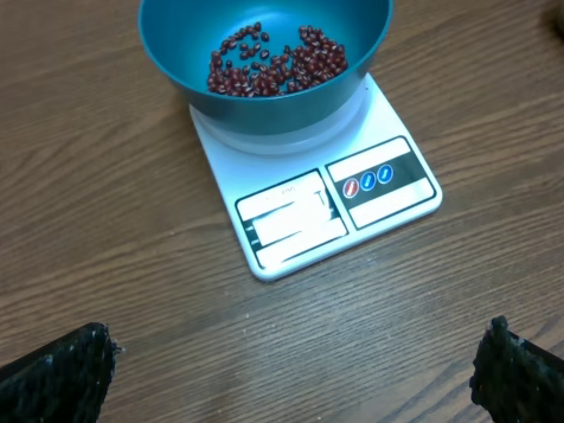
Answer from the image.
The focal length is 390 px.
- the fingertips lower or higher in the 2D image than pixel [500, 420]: higher
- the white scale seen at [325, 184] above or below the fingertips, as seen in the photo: above
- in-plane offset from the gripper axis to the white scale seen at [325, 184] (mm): right: 18, down: 37
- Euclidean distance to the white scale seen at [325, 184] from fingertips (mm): 200
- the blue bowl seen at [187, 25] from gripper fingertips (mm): 277
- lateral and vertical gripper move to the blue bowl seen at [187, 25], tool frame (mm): left: 86, up: 70
